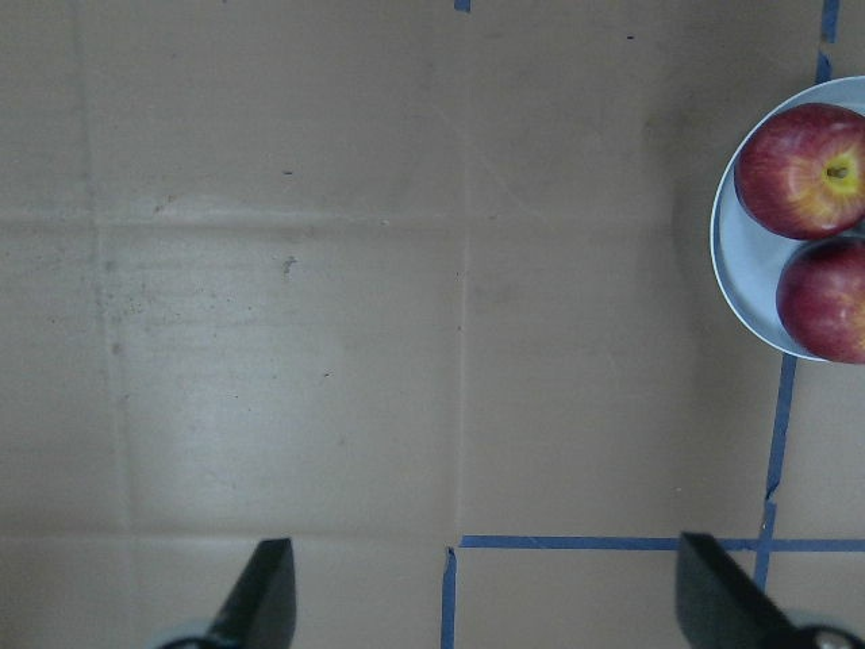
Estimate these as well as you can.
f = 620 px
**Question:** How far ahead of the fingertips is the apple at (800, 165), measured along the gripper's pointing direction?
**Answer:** 20.1 centimetres more.

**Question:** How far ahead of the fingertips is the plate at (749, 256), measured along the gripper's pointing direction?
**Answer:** 26.7 centimetres more.

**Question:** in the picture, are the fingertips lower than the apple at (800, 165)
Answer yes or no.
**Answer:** Yes.

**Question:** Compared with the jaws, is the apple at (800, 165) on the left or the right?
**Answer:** Right!

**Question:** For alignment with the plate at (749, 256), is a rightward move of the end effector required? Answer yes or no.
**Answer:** yes

